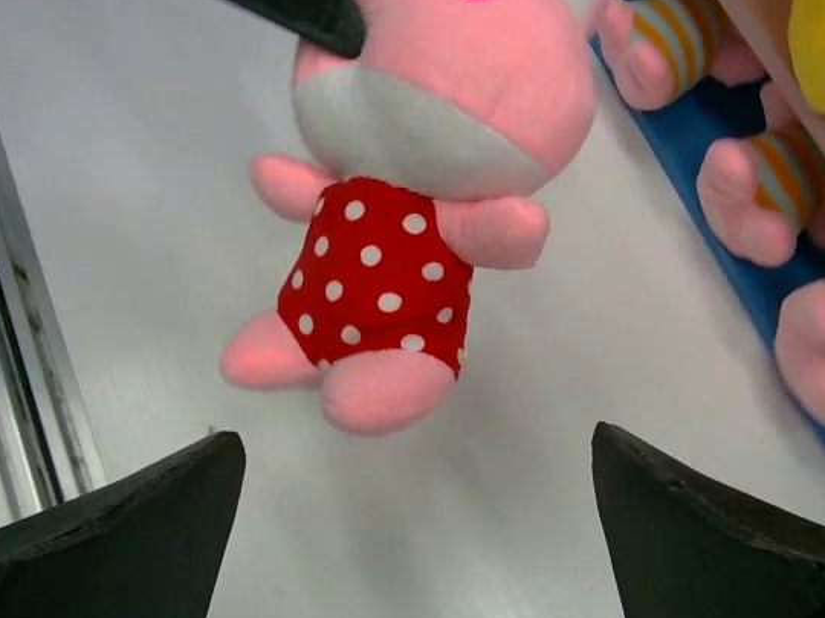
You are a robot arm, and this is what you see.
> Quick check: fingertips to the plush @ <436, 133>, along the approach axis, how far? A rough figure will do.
Something like 5 in.
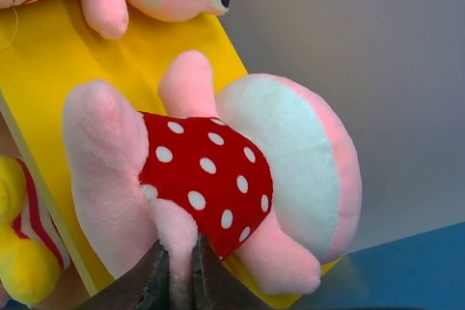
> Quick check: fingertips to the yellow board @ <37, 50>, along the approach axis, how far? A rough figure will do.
Something like 5 in.
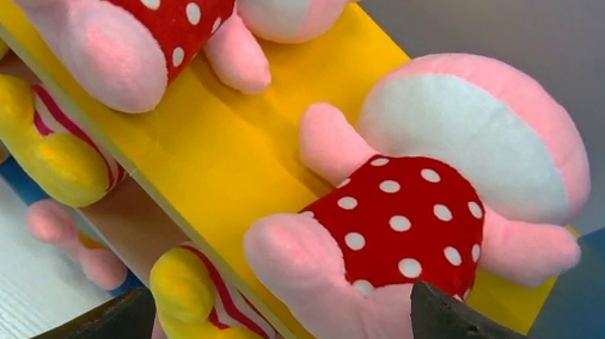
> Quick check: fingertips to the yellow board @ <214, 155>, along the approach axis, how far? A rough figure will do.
Something like 4 in.
